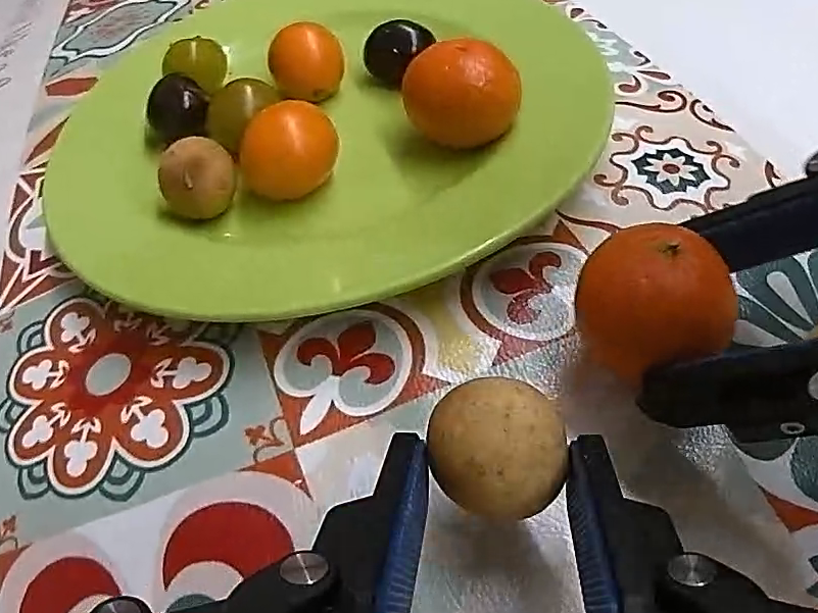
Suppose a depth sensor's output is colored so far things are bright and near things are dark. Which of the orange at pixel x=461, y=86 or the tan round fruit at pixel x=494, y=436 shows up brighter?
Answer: the orange
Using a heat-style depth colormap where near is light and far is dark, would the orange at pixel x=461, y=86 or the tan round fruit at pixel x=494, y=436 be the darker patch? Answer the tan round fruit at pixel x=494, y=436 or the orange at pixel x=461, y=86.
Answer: the orange
